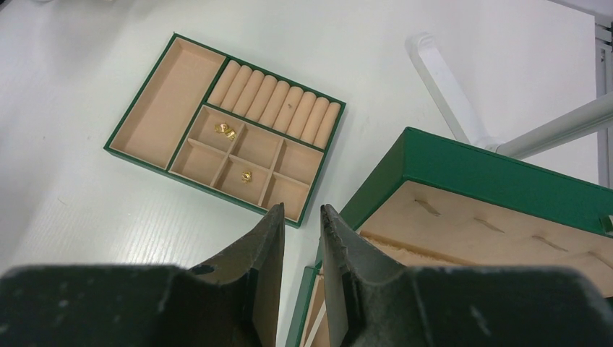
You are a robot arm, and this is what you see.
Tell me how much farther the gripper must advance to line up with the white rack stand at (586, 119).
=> 4.2 in
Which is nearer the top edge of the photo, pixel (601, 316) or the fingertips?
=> the fingertips
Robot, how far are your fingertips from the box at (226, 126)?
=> 9.1 in
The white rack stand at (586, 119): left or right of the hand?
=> right
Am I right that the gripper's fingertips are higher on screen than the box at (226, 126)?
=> no
